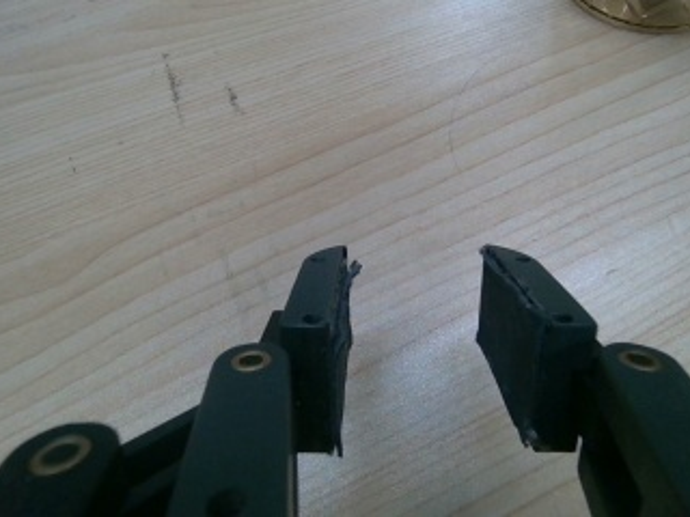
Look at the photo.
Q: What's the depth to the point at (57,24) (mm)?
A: roughly 209 millimetres
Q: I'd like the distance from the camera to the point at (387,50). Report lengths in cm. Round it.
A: roughly 18 centimetres
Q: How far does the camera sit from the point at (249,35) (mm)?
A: roughly 193 millimetres
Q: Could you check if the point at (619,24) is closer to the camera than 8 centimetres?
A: no
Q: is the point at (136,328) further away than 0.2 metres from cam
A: no
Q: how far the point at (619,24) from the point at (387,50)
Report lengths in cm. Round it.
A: roughly 9 centimetres
